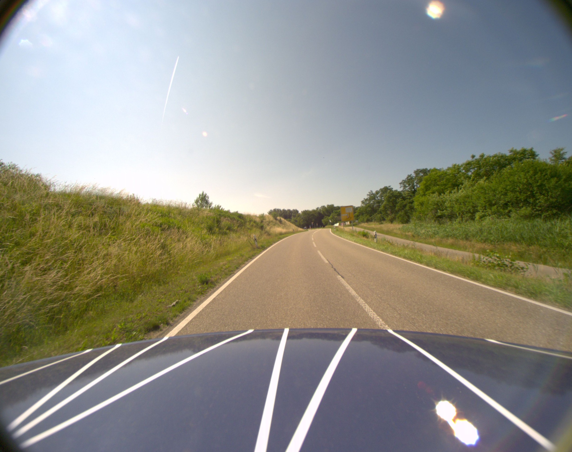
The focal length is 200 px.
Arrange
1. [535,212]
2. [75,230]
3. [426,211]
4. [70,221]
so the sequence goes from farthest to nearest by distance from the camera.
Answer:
1. [426,211]
2. [535,212]
3. [70,221]
4. [75,230]

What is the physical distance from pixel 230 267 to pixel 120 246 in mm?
3795

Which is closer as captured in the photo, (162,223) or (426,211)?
(162,223)

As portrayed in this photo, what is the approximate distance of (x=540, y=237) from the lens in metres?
12.6

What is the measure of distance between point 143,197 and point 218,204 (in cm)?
3851

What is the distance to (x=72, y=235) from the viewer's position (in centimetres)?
606

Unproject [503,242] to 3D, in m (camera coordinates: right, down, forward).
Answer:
(15.57, 1.03, 14.46)

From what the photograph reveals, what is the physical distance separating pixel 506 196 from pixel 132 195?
3092 cm

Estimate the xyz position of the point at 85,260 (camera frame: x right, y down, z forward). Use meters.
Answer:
(-5.82, 0.94, 5.79)

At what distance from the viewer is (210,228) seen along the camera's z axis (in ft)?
55.0

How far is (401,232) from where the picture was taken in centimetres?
3060

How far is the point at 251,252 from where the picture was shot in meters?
12.3

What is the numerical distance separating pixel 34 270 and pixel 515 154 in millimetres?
53000

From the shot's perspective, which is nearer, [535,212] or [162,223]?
[162,223]

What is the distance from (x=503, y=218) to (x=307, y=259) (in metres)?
19.4

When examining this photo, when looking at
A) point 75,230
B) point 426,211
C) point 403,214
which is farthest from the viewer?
point 403,214

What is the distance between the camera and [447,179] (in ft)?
138

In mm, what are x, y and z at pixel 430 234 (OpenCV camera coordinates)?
(16902, 674, 23737)

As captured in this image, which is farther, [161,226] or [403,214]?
[403,214]

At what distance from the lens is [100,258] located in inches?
227

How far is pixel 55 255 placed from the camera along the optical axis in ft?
17.5

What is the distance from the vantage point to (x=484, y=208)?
1999 centimetres

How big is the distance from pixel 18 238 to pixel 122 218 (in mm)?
5207
